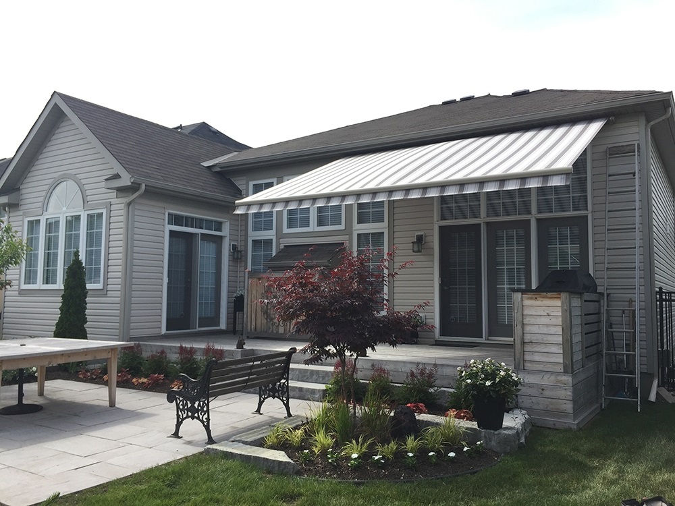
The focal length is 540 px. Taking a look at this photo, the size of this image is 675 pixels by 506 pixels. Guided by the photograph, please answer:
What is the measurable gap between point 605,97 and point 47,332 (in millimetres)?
12360

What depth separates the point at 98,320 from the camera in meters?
11.2

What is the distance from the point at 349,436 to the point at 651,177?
6.88 m

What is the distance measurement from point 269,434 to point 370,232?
21.5ft

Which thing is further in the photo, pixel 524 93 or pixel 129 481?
pixel 524 93

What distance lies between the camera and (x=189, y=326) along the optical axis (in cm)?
1234

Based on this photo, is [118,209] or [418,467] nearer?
[418,467]

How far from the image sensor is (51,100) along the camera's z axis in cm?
1224

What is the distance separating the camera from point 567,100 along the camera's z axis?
9.89m

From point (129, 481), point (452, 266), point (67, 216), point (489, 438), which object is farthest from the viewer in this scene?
point (67, 216)

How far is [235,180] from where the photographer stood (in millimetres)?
13781

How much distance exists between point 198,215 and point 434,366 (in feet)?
24.0

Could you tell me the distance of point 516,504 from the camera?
4.07 meters

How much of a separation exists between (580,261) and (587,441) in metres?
4.22

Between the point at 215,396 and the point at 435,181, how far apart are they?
4035 mm

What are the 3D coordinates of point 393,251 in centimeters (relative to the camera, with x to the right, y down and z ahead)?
(68, -2, 646)

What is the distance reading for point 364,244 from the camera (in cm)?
1155

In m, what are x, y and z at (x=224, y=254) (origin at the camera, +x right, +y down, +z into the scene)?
(-2.76, 0.02, 13.13)

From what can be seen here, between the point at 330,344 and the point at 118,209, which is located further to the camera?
the point at 118,209

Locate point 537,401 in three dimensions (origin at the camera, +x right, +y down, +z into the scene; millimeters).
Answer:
(2375, 1767, 6379)

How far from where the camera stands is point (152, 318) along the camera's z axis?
11.3 m

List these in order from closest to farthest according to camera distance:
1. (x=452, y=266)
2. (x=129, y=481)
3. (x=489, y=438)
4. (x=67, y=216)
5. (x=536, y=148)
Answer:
(x=129, y=481) < (x=489, y=438) < (x=536, y=148) < (x=452, y=266) < (x=67, y=216)

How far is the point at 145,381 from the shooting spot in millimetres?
8898
